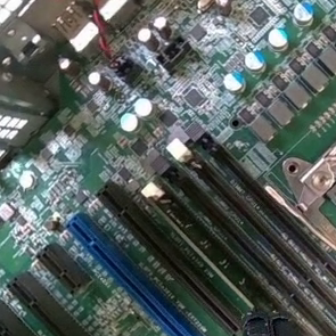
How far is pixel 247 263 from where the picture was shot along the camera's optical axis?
0.649ft

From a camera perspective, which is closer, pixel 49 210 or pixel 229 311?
pixel 229 311

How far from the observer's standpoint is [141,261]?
0.211 m

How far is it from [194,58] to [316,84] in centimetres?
5.6

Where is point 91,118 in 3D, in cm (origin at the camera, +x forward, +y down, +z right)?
(21.7, -2.2, -3.4)

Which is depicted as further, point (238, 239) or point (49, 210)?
point (49, 210)

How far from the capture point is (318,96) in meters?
0.192

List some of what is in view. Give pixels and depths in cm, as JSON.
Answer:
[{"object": "motherboard", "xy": [326, 96], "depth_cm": 19.2}]

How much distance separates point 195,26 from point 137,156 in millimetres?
64

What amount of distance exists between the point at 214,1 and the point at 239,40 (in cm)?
2.0

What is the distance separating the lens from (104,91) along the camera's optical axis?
0.706ft

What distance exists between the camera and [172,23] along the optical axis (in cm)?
20.8

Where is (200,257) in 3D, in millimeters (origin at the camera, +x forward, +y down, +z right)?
(203, 41, 15)

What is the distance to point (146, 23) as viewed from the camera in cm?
21.0

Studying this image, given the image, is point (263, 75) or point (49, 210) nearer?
point (263, 75)

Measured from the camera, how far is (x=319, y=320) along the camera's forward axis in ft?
0.612

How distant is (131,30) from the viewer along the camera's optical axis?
212 mm

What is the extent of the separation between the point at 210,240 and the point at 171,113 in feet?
0.198
